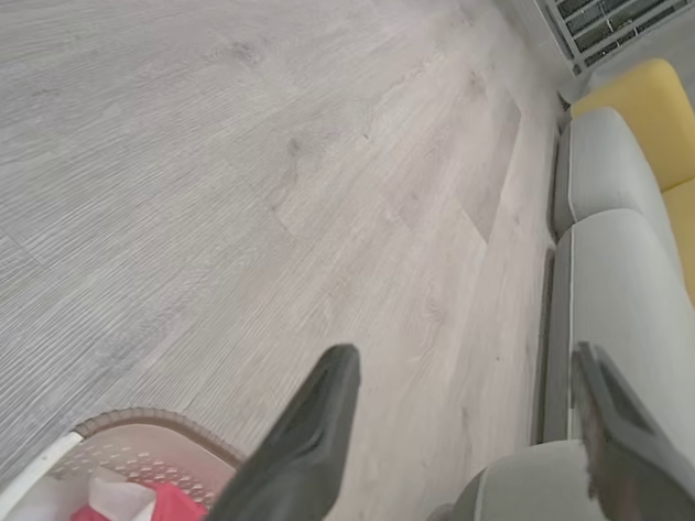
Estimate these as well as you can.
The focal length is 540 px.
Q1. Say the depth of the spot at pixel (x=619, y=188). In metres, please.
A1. I'd say 1.8 meters.

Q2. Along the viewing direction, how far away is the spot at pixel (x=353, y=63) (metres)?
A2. 1.3 meters from the camera.

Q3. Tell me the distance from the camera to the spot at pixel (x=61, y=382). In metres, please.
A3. Roughly 0.5 meters.

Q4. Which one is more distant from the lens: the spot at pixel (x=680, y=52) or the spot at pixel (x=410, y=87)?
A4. The spot at pixel (x=680, y=52) is more distant.

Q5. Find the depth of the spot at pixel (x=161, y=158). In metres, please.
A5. Close to 0.7 meters.

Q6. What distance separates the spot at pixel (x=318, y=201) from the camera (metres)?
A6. Depth: 0.9 meters.

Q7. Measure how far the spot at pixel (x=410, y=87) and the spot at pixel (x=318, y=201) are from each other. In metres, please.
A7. About 0.7 meters, straight-line.

